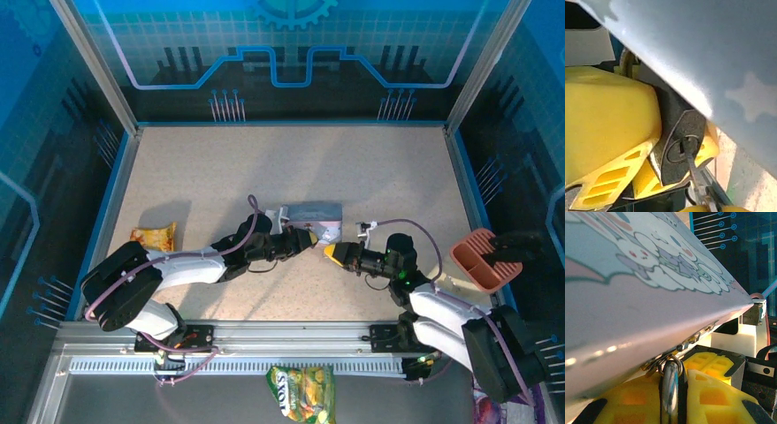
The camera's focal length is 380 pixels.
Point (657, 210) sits 48.3cm from the camera.
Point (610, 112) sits 11.4cm from the camera.
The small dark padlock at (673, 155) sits 12.5cm from the camera.
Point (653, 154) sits 12.7cm from the camera.
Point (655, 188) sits 15.9cm from the camera.
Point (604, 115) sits 11.5cm from the camera.
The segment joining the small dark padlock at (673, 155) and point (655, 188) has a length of 3.9cm.
